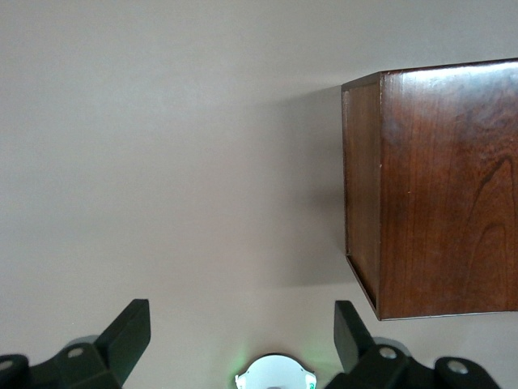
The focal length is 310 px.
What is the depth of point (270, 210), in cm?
63.9
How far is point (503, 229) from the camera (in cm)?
41.6
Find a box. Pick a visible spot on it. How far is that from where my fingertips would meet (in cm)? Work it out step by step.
Where the fingertips would meet: at (241, 316), depth ≈ 16.4 cm
Box: at (440, 195), depth ≈ 40.6 cm
Ahead = object depth - fingertip depth = 40.6 - 16.4 = 24.2 cm
Right of the fingertips ≈ 24.4 cm
Down from the fingertips ≈ -6.5 cm
Straight-line distance = sqrt(ahead^2 + right^2 + down^2) = sqrt(24.2^2 + 24.4^2 + (-6.5)^2) = 35.0 cm
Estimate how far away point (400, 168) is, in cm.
39.8
